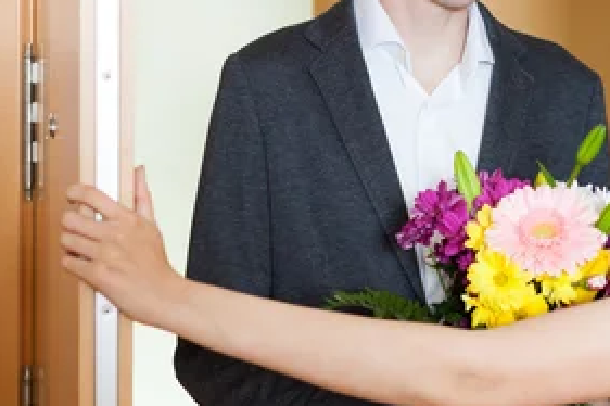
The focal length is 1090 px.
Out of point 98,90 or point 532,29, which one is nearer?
point 98,90

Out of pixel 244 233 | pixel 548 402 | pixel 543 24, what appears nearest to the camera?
pixel 548 402

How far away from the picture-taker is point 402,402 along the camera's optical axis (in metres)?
0.99

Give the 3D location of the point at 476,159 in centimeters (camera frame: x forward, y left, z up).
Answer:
(138, -22, 6)

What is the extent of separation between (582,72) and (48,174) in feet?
2.33

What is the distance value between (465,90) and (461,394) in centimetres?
58

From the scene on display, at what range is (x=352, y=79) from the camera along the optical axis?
4.43ft

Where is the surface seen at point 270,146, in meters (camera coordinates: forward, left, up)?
(1.33, 0.04, 0.07)

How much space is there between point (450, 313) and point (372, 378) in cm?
17

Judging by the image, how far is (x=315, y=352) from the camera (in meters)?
0.99

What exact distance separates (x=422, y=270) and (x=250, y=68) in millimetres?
324

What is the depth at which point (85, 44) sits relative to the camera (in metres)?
1.09

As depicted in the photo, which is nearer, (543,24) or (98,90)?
(98,90)

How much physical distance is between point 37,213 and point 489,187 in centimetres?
76

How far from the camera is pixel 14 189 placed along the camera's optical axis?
1589 mm

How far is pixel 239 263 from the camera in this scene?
4.34 ft

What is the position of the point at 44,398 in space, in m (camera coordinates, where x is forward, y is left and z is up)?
(1.53, 0.34, -0.26)

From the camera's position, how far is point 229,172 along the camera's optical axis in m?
1.33

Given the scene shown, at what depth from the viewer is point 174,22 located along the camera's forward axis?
10.4ft

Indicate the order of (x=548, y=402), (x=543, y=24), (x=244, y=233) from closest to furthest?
1. (x=548, y=402)
2. (x=244, y=233)
3. (x=543, y=24)

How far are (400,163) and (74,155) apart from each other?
447 millimetres

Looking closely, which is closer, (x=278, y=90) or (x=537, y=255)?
(x=537, y=255)

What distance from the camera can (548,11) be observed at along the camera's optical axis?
285cm
